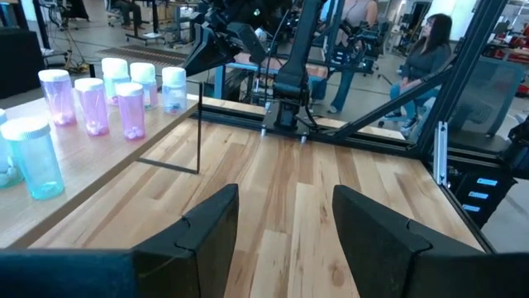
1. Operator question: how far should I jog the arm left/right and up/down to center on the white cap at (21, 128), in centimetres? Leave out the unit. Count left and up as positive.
[+18.6, +0.6]
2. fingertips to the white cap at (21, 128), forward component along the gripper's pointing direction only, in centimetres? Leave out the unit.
8.6
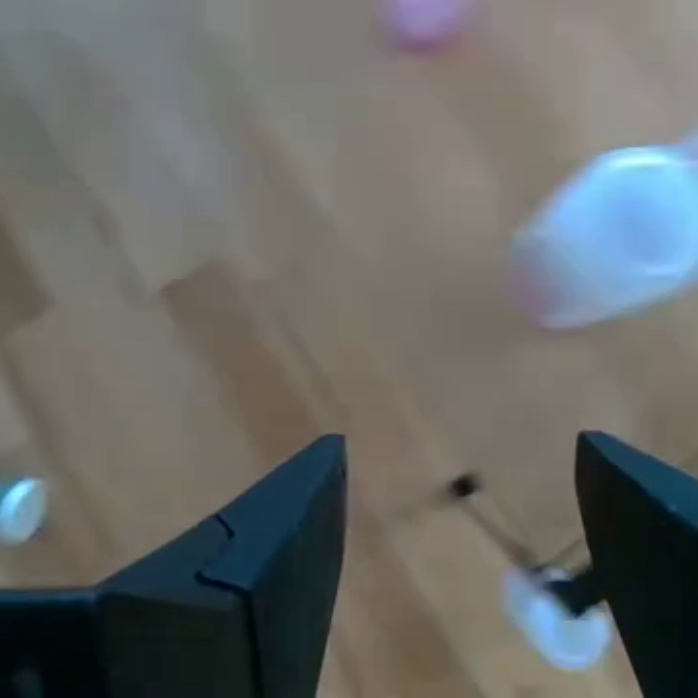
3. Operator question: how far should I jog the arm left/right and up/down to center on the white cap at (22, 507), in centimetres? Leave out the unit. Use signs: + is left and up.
[+19.1, -11.3]
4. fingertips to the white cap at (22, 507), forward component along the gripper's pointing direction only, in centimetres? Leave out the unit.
14.7
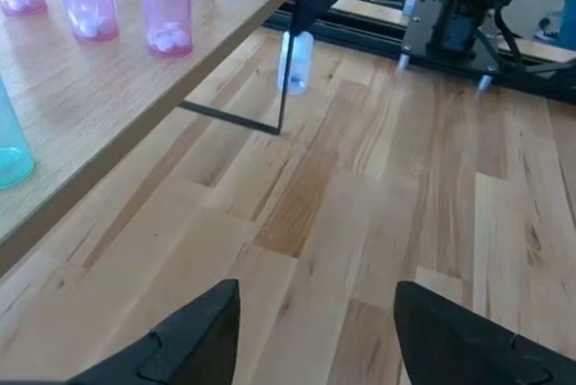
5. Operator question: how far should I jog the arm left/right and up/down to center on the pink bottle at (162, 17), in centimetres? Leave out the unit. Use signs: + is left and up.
[+7.0, +8.3]
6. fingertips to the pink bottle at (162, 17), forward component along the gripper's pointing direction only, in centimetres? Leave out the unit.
12.3
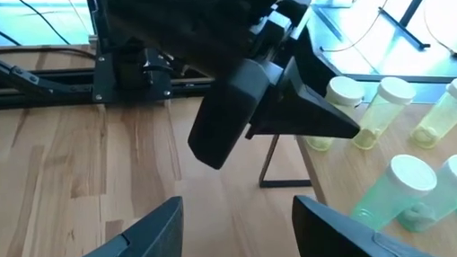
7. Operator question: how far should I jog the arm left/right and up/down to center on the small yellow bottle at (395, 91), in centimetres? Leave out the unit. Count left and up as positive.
[-13.0, +2.5]
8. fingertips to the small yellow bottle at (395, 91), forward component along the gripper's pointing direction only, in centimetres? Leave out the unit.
13.5
